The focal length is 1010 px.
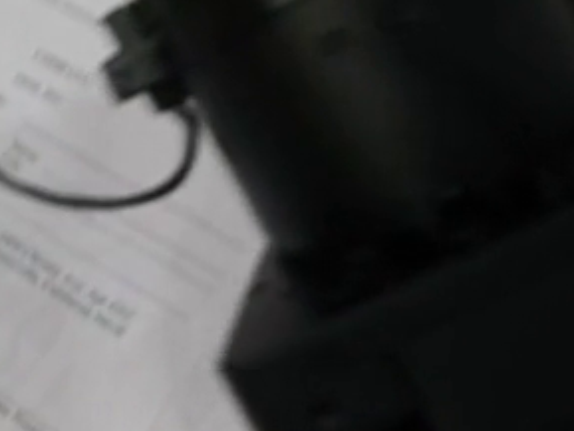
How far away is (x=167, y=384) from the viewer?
22.7 centimetres

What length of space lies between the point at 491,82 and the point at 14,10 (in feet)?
0.628

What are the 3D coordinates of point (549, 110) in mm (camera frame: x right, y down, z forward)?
(33, -13, 128)

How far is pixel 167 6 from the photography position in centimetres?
13.4

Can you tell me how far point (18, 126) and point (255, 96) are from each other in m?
0.148

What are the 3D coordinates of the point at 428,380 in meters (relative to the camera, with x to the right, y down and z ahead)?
(0.015, 0.018, 0.108)

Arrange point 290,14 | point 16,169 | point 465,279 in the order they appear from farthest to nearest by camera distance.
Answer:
point 16,169, point 290,14, point 465,279

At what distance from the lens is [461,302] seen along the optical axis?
0.106 metres

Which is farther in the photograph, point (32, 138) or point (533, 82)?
point (32, 138)

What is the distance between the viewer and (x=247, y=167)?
0.140 m

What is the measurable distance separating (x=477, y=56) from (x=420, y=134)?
1.2 cm

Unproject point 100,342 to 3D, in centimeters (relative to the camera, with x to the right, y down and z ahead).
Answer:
(-4.4, 3.0, 23.3)

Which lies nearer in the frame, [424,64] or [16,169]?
[424,64]

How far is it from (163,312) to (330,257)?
10.7 cm

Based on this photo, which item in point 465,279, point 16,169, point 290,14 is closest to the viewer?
point 465,279

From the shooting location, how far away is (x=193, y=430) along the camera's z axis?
22.2 centimetres

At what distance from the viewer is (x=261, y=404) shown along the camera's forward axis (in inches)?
4.32

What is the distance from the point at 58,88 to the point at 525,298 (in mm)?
189

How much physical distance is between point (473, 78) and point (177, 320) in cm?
12.7

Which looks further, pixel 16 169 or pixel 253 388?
pixel 16 169

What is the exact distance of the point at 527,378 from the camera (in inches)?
4.23

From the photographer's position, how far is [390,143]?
12.7 centimetres

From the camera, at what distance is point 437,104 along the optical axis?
125 mm
